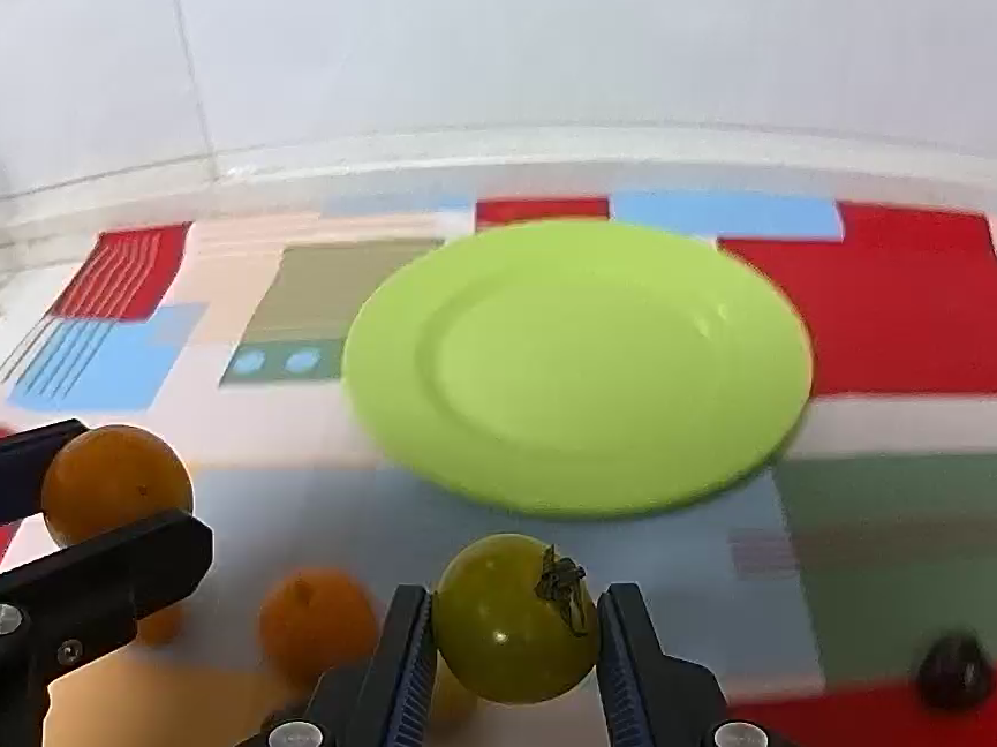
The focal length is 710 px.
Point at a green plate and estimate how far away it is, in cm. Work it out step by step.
Pixel: (559, 368)
Edges: (344, 361), (810, 375)
Size in the image = √((810 − 344)² + (375 − 361)²) = 466 px
Actual size ≈ 21.2 cm
Distance = focal length × actual size / size in the image = 710 × 21.2 / 466 = 32.3 cm
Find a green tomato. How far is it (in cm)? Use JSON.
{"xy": [514, 612], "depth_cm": 10.7}
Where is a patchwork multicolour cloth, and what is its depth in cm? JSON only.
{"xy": [988, 467], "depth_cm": 27.5}
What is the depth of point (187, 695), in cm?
21.7
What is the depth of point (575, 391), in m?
0.32
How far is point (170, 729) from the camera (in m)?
0.21
